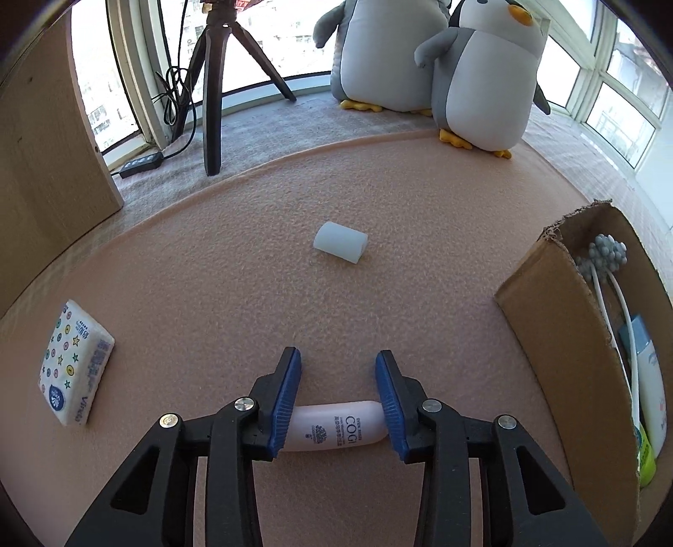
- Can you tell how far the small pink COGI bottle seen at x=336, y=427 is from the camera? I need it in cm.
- Roughly 9 cm
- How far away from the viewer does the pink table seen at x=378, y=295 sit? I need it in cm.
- Roughly 14 cm
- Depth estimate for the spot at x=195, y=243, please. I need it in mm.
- Roughly 163 mm
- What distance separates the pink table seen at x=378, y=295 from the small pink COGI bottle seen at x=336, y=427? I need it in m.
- Roughly 0.08 m
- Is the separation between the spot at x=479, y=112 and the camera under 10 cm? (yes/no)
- No
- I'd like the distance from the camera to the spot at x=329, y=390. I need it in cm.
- Roughly 12 cm
